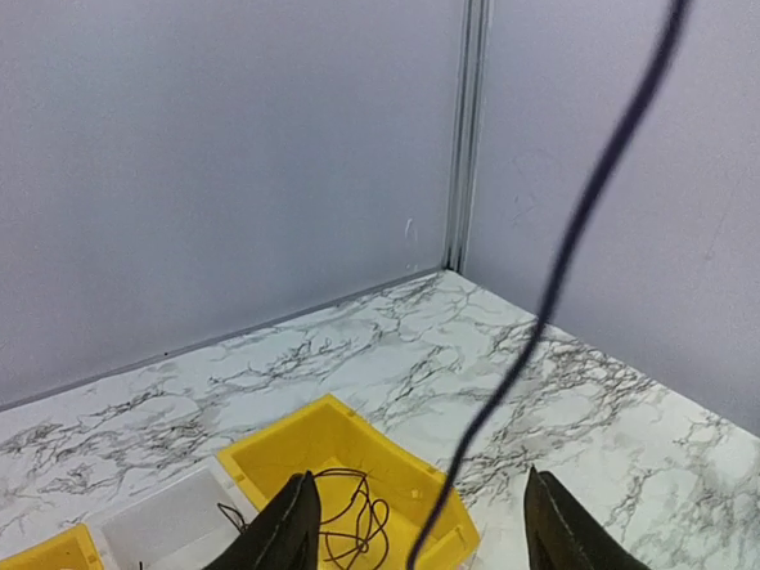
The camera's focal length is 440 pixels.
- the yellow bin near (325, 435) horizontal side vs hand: left
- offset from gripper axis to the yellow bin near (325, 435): left by 87 mm, then down by 208 mm
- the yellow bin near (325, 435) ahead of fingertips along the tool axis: 215 mm
